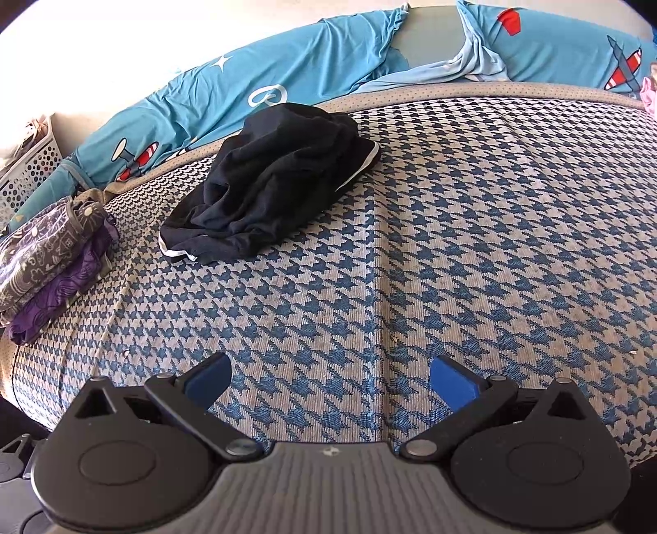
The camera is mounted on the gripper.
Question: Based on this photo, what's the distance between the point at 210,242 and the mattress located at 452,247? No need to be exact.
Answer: ~224 millimetres

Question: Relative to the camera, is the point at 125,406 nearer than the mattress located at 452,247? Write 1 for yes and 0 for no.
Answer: 1

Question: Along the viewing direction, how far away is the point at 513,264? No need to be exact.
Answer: ~205 millimetres

